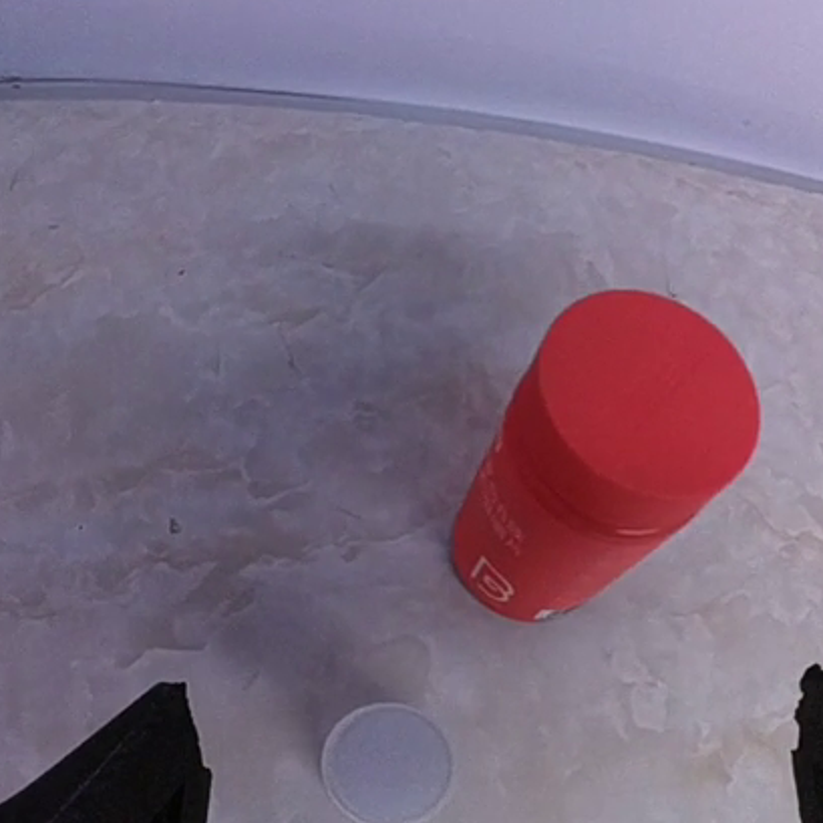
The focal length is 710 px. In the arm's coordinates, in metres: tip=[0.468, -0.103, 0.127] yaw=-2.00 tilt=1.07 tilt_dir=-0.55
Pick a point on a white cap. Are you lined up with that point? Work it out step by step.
White cap: pixel (387, 755)
Where the gripper would land if lowered straight down: (440, 750)
Offset right in the picture ~ -0.012 m
Offset up in the picture ~ -0.001 m
Picture right, in the arm's axes = (cos(yaw), sin(yaw)) = (cos(-2.00), sin(-2.00)) = (-0.416, -0.909)
Picture up, in the arm's axes = (-sin(yaw), cos(yaw)) = (0.909, -0.416)
Move = offset right * picture right + offset up * picture up = -0.012 * (-0.416, -0.909) + (-0.001) * (0.909, -0.416) = (0.004, 0.011) m
Goal = tip + move = (0.468, -0.103) + (0.004, 0.011) = (0.472, -0.092) m
Distance to move = sqrt(0.004**2 + 0.011**2) = 0.012 m
Lined up (within 0.02 m)? 0.012 < 0.02, so yes
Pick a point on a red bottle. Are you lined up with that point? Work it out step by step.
Red bottle: pixel (632, 417)
Where the gripper would land if lowered straight down: (440, 750)
Offset right in the picture ~ 0.030 m
Offset up in the picture ~ 0.061 m
Picture right, in the arm's axes = (cos(yaw), sin(yaw)) = (cos(-2.00), sin(-2.00)) = (-0.416, -0.909)
Picture up, in the arm's axes = (-sin(yaw), cos(yaw)) = (0.909, -0.416)
Move = offset right * picture right + offset up * picture up = 0.030 * (-0.416, -0.909) + 0.061 * (0.909, -0.416) = (0.043, -0.053) m
Goal = tip + move = (0.468, -0.103) + (0.043, -0.053) = (0.511, -0.156) m
Distance to move = sqrt(0.043**2 + (-0.053)**2) = 0.068 m
Lined up (within 0.02 m)? 0.068 >= 0.02, so no
